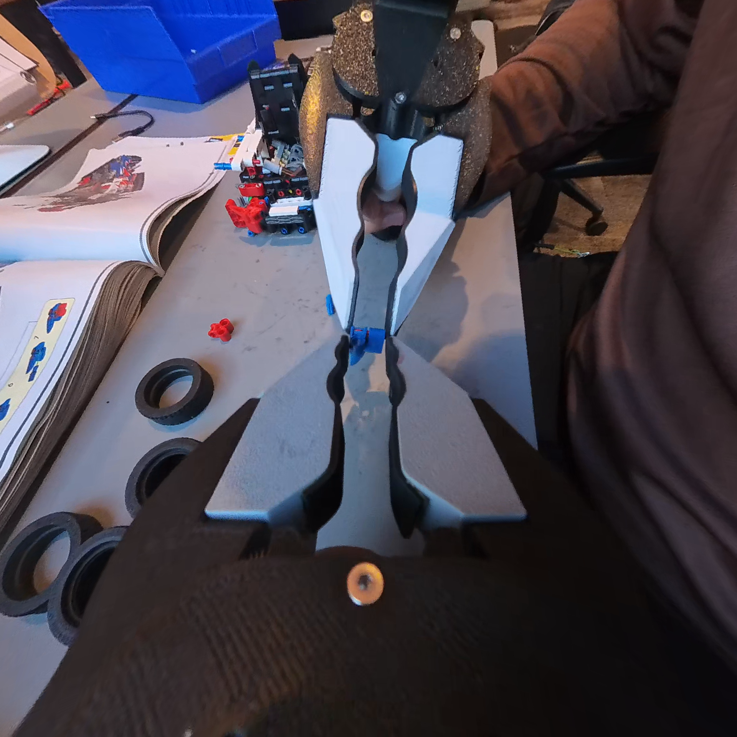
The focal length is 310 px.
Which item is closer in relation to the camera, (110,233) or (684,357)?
(684,357)

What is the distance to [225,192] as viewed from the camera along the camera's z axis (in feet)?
1.094

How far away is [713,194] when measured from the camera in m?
0.145

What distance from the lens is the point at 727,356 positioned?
0.441 ft

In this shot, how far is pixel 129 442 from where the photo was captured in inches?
7.48

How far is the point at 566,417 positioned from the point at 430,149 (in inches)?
8.65

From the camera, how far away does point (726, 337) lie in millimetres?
134

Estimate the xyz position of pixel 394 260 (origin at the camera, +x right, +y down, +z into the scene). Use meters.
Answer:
(0.021, -0.087, 0.250)

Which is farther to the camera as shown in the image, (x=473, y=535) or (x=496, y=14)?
(x=496, y=14)

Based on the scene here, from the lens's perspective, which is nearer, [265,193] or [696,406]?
[696,406]

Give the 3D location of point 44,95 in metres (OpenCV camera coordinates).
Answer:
(-0.418, -0.353, 0.399)

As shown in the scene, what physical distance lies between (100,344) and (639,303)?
35.6 centimetres

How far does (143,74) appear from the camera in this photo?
1.569 ft

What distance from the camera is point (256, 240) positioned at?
283mm

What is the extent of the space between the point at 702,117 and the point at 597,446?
18.5 centimetres

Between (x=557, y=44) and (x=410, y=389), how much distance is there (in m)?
0.327

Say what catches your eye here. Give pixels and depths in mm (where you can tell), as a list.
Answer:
- grey table (255,279): 255 mm
- blue bin (167,48): 415 mm
- small red connector (220,329): 222 mm
- open instruction book (99,191)

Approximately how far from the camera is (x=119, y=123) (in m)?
0.467
